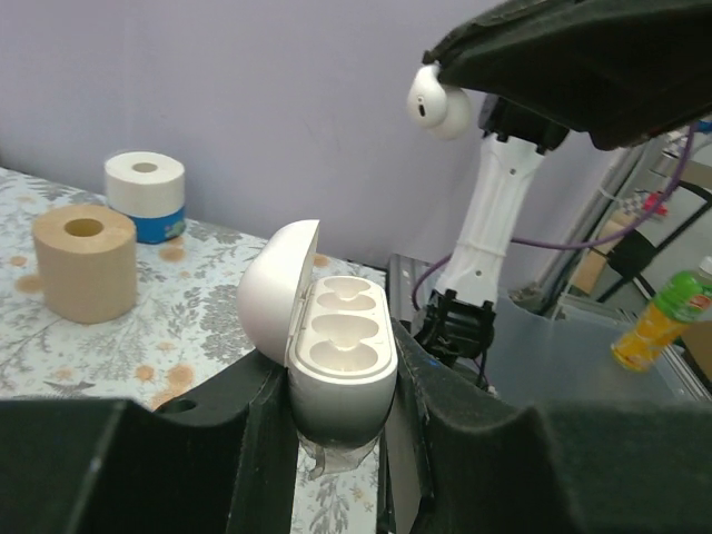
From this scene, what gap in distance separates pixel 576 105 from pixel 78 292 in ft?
1.738

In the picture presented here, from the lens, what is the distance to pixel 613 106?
0.521 feet

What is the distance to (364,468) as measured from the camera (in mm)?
471

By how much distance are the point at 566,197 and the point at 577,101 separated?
2.148 ft

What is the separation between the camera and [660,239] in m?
1.748

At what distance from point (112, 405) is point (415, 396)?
57mm

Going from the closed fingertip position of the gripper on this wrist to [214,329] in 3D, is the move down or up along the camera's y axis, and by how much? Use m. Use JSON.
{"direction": "down", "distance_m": 0.060}

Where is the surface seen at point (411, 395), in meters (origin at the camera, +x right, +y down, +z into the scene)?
(0.012, 0.023, 0.081)

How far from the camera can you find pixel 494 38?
12.6cm

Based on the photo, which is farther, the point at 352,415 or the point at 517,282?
the point at 517,282

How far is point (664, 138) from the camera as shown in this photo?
646mm

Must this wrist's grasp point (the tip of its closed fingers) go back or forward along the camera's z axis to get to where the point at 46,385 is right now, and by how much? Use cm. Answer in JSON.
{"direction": "forward", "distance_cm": 30.3}

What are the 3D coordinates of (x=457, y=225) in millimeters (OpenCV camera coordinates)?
(198, -82, 782)

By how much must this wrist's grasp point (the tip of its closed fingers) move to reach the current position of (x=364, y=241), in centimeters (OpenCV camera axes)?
(3.3, -7.2, 67.0)

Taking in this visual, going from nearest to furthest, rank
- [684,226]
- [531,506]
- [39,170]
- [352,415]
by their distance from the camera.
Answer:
[531,506], [352,415], [39,170], [684,226]

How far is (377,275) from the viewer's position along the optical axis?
2.554ft

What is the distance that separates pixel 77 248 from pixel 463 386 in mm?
506

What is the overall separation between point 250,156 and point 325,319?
0.685 metres

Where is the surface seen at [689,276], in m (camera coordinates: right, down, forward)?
(0.525, 0.008, 0.661)

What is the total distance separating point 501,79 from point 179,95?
2.232 feet

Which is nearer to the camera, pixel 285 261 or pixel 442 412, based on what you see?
pixel 442 412

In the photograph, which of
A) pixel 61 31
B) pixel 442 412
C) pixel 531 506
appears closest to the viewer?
pixel 531 506

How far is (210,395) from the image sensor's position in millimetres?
79

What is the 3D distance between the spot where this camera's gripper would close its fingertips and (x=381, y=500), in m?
0.371

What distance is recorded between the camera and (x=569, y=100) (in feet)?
0.506

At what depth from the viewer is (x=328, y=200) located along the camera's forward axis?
2.548 ft

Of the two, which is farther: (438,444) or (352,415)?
(352,415)
